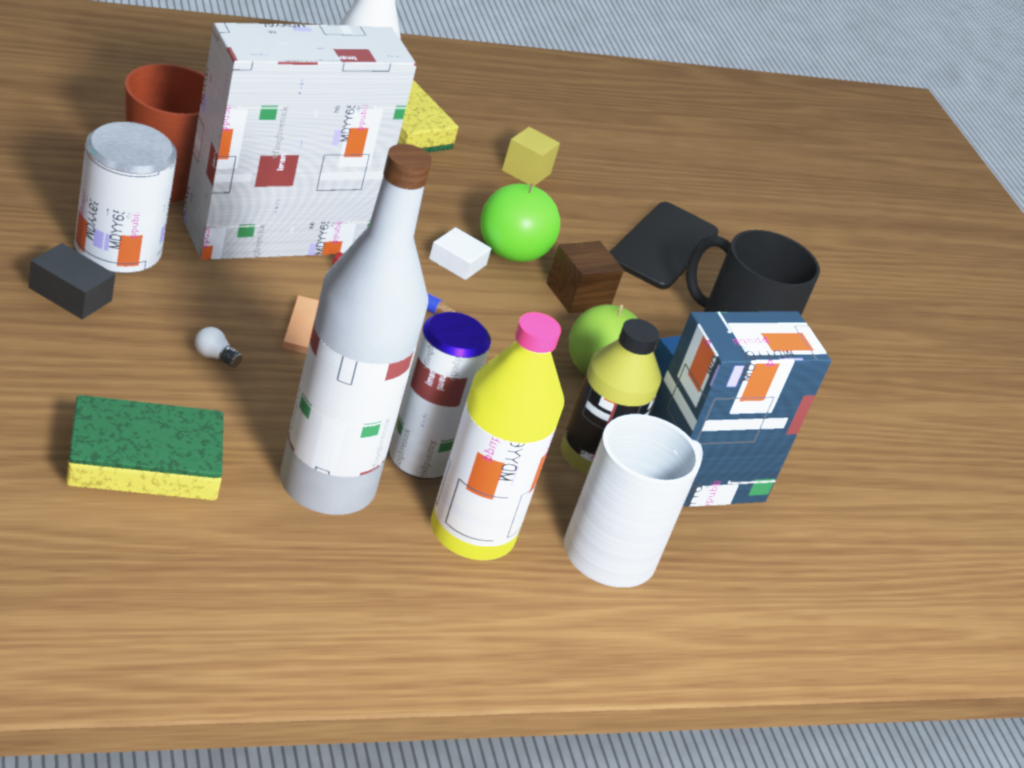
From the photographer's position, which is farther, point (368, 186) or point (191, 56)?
point (191, 56)

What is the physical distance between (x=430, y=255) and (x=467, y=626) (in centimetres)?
45.4

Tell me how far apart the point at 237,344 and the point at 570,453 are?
0.29m

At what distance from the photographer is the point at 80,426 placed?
128.3cm

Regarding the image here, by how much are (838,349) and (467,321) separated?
19.22 inches

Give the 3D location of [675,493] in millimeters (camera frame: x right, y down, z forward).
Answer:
(121, 81, 1283)

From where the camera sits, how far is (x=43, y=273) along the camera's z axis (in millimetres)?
1418

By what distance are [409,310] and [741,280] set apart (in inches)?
16.75

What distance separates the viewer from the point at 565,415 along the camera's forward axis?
148.3 centimetres

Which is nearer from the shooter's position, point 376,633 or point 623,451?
point 376,633

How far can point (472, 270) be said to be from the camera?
160.2cm

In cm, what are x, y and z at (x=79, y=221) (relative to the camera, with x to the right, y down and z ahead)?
(-36.5, -13.7, 146.5)

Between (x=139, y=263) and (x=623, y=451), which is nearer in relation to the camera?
(x=623, y=451)

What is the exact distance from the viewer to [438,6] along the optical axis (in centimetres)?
402.0

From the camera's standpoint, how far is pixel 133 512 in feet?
4.17

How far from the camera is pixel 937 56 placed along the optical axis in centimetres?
450.5

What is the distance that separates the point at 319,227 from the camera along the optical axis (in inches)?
61.07
